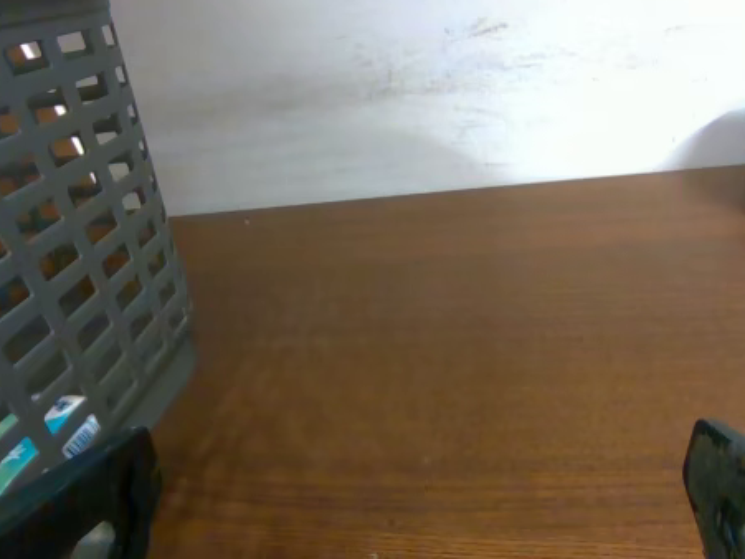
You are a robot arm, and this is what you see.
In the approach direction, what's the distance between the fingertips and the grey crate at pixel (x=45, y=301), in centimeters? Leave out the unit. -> 15.2
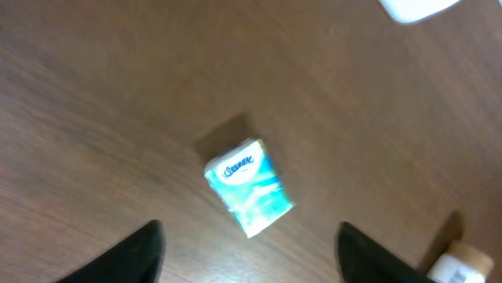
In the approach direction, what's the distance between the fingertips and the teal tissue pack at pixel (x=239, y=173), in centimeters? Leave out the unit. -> 10.3
